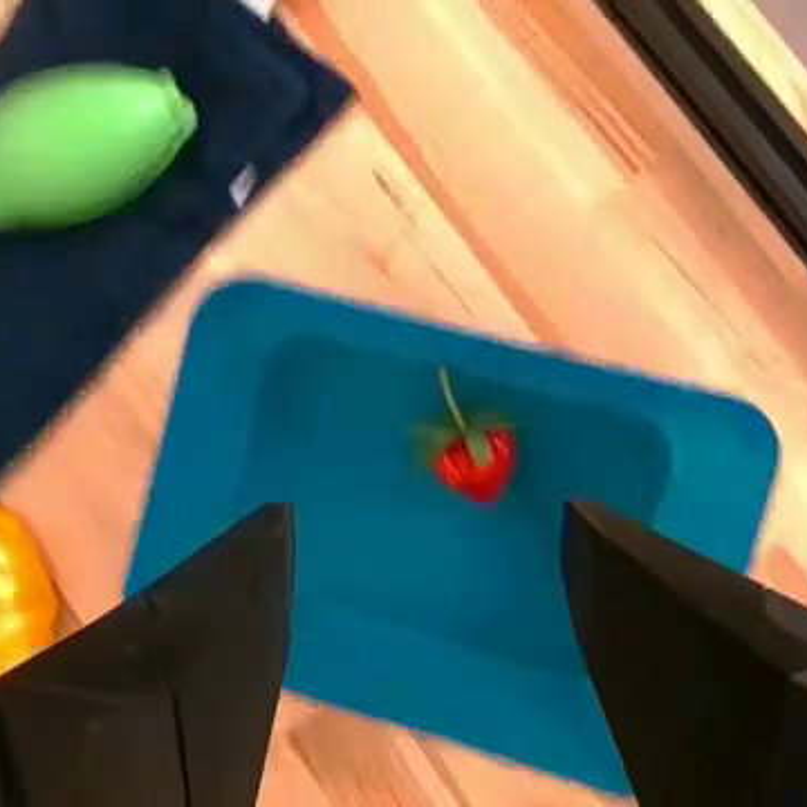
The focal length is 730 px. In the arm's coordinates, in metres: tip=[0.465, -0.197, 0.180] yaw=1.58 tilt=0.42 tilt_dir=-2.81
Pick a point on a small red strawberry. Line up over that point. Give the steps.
Small red strawberry: pixel (474, 458)
Where the gripper would land: (458, 474)
Gap right in the image ≈ 0.005 m
Gap up in the image ≈ 0.006 m
Image right, in the arm's axes = (cos(yaw), sin(yaw)) = (cos(1.58), sin(1.58)) = (-0.009, 1.000)
Image up, in the arm's axes = (-sin(yaw), cos(yaw)) = (-1.000, -0.009)
Move = gap right * image right + gap up * image up = 0.005 * (-0.009, 1.000) + 0.006 * (-1.000, -0.009) = (-0.006, 0.005) m
Target = tip + move = (0.465, -0.197) + (-0.006, 0.005) = (0.459, -0.192) m
Length of the move = sqrt((-0.006)^2 + 0.005^2) = 0.008 m
Lined up already (within 0.02 m)? 0.008 < 0.02, so yes
